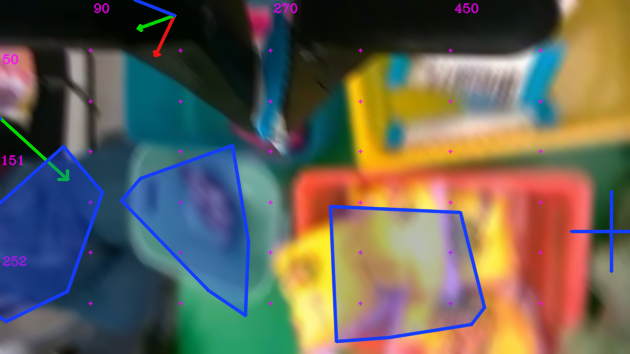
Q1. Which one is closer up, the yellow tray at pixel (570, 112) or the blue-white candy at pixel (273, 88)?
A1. The blue-white candy is nearer the lens.

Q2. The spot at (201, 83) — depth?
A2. The depth is 6.8 cm.

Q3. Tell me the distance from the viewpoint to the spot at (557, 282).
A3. It's 16.2 cm away.

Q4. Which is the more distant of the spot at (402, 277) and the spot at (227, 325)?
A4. The farther one is the spot at (227, 325).

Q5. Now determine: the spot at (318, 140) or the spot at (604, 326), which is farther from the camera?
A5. Looks like the spot at (318, 140).

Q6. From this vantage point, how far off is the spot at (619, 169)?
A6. The camera is 17.9 cm from the spot at (619, 169).

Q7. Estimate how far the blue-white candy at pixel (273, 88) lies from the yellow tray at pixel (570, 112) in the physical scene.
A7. 19.2 cm or so.

